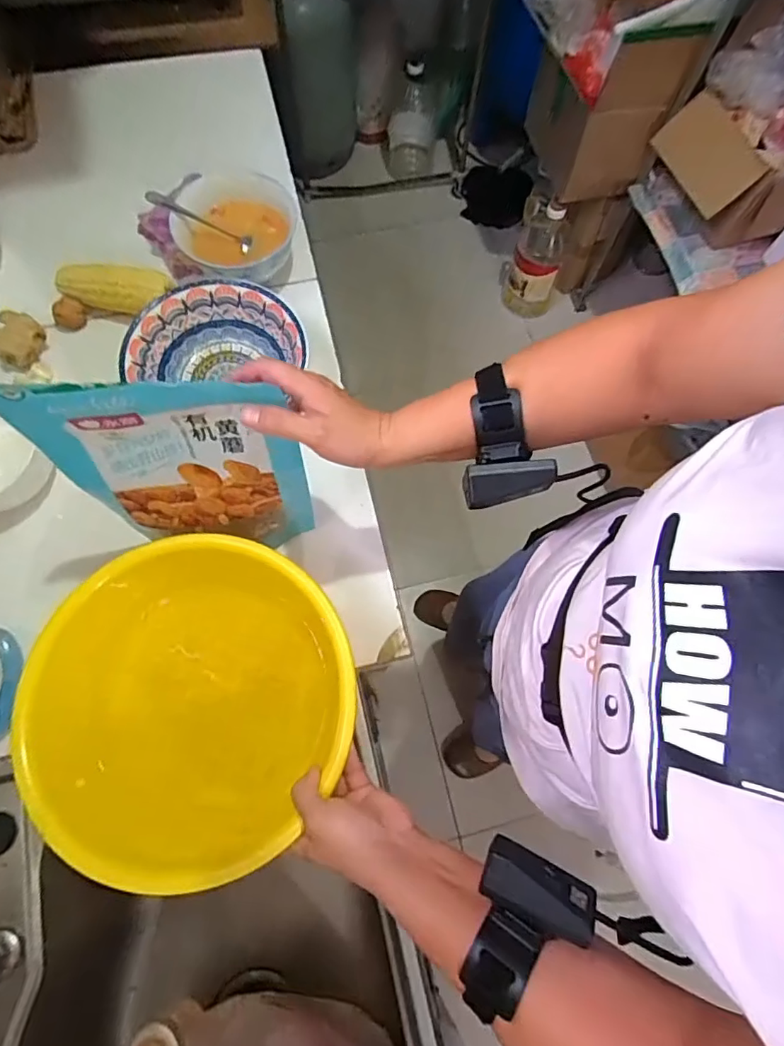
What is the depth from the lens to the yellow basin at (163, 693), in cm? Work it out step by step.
Edges: (188, 534), (188, 895)
Physical size parallel to the image plane ~ 33.7 cm
Size in pixels = 895 - 534 = 361 px
Focal length ~ 530 px
Distance from the camera = focal length * physical size / size in pixels = 530 * 33.7 / 361 = 49.5 cm
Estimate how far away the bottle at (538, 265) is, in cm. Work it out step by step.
Edges: (552, 199), (519, 316)
Physical size parallel to the image plane ~ 35.5 cm
Size in pixels = sqrt((552 - 519)**2 + (316 - 199)**2) = 122 px
Distance from the camera = focal length * physical size / size in pixels = 530 * 35.5 / 122 = 154.2 cm
